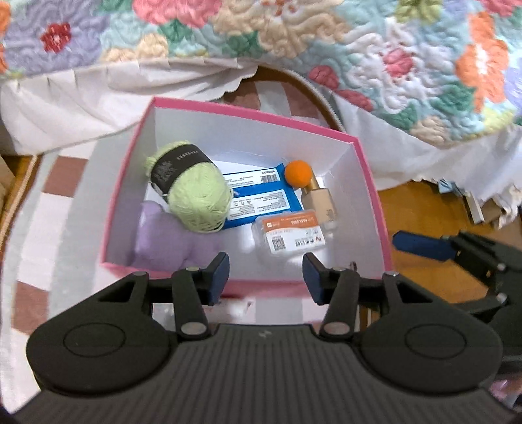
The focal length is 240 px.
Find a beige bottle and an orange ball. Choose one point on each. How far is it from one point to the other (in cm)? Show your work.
Beige bottle: pixel (321, 202), depth ≈ 33.9 cm
Orange ball: pixel (298, 174), depth ≈ 33.5 cm
Difference in the image plane ≈ 5.2 cm
Depth difference = 33.9 - 33.5 = 0.4 cm
Total distance = √(difference in the image plane² + depth difference²) = √(5.2² + 0.4²) = 5.2 cm
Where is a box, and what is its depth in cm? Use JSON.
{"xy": [358, 212], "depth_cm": 30.4}
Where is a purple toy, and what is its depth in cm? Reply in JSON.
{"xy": [163, 235], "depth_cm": 25.6}
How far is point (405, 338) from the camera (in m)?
0.049
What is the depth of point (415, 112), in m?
0.276
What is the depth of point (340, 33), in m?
0.216
